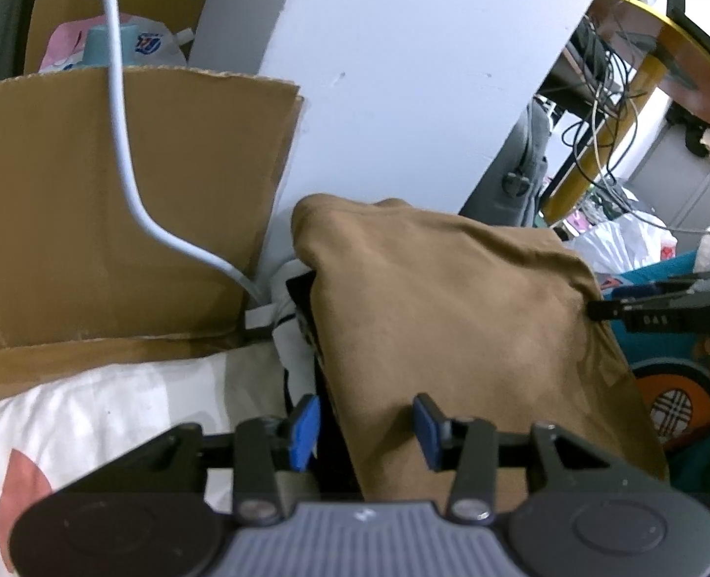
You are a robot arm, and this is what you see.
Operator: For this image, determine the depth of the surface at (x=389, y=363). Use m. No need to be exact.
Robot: 0.18 m
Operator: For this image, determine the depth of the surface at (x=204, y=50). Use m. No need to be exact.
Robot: 0.30 m
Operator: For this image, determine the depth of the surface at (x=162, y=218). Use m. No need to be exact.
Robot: 0.21 m
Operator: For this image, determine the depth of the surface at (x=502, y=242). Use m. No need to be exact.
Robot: 0.28 m
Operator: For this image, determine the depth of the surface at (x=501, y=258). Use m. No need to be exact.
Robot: 0.28 m
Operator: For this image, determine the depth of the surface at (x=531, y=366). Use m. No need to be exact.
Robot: 0.20 m
